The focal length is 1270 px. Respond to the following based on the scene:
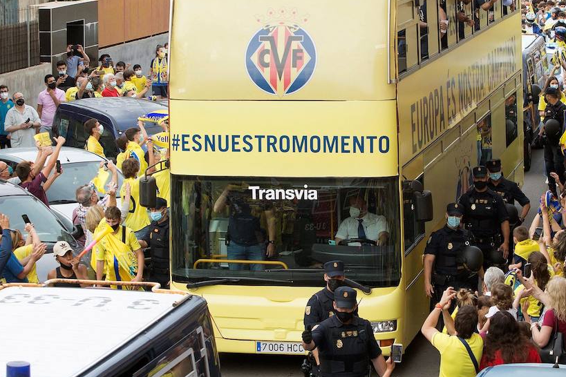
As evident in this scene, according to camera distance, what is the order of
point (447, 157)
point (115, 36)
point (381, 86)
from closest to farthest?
point (381, 86) → point (447, 157) → point (115, 36)

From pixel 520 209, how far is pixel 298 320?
752 cm

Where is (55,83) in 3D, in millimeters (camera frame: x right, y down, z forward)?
(-4126, -1904, 23133)

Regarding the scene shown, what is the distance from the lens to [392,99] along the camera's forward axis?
11.6 metres

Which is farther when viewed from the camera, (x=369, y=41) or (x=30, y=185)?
(x=30, y=185)

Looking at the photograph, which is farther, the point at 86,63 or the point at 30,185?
the point at 86,63

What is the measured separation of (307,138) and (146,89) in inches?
552

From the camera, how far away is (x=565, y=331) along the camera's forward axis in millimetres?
10367

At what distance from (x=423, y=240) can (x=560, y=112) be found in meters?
7.40

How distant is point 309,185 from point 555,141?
900cm

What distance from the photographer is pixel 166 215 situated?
13.1 metres

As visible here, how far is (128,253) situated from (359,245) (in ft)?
8.08

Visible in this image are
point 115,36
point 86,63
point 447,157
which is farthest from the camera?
point 115,36

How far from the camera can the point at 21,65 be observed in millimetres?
26879

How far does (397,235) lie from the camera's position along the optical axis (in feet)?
38.7

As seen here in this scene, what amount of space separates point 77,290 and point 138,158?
786cm

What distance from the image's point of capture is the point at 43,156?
16.1 metres

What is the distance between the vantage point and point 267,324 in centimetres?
1207

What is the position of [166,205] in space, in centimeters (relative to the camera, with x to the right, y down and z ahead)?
(-120, 17, 1311)

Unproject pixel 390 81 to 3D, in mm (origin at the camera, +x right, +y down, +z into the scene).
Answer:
(982, -979, 11552)

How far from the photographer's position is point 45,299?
826 cm

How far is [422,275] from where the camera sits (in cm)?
1306

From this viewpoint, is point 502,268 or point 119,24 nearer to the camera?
point 502,268
